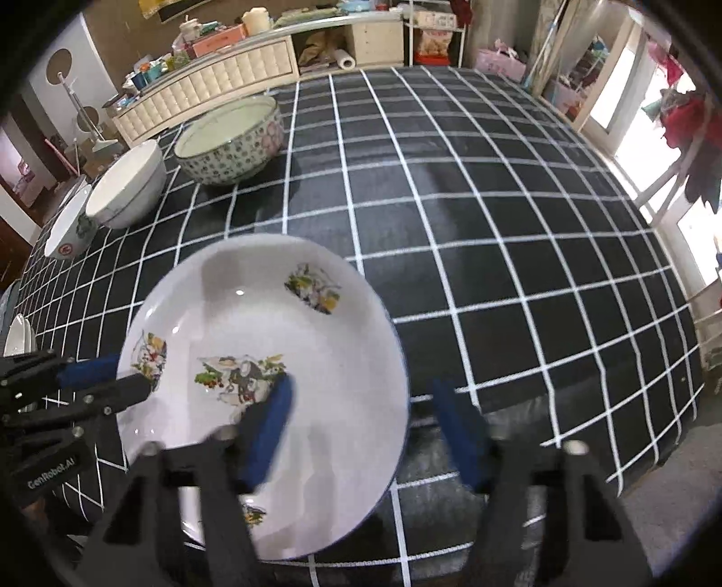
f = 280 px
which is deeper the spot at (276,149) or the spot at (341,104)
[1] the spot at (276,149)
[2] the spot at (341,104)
2

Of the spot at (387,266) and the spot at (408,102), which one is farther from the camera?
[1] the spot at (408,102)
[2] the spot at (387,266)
1

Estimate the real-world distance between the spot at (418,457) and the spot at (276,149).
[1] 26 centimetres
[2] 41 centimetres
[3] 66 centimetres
1

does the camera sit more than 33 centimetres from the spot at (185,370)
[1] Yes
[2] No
2

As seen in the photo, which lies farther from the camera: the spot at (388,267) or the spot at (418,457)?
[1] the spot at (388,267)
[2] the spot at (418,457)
1

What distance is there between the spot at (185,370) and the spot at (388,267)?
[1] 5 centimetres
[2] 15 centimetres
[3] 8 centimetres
2

